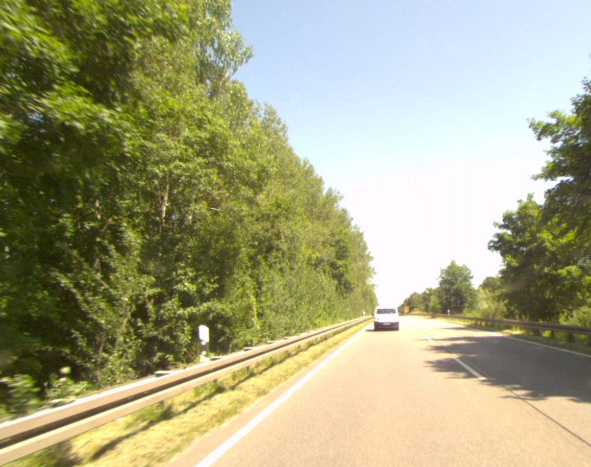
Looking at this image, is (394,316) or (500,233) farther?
(394,316)

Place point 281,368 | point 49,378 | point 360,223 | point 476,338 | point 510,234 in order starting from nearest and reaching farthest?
point 281,368 < point 49,378 < point 476,338 < point 510,234 < point 360,223

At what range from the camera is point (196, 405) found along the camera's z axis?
311 inches

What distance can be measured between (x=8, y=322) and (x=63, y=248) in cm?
487

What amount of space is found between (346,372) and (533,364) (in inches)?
202

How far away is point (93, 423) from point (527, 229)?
97.8ft

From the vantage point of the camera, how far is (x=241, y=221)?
17280 mm

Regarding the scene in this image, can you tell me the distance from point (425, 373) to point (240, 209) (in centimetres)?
1017

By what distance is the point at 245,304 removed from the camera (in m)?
17.7

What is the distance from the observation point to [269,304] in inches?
862

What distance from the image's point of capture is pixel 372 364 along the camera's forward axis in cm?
1326

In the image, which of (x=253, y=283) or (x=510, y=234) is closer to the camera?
(x=253, y=283)

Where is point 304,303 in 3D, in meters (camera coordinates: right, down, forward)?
(0.64, 4.00, 26.74)

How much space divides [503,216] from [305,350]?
69.3 feet

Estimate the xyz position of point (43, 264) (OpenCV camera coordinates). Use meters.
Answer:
(-6.32, 0.90, 13.60)

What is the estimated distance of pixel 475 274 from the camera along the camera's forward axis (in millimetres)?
67198

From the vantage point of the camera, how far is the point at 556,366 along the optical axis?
10710mm

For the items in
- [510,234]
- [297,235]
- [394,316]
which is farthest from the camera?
[394,316]

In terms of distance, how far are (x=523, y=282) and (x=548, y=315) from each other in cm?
294

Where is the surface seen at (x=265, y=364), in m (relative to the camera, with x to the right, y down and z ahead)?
(-0.62, 2.95, 10.54)

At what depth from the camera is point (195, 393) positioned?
6815 mm

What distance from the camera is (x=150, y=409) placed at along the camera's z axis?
5.61 meters

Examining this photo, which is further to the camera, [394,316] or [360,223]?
[360,223]
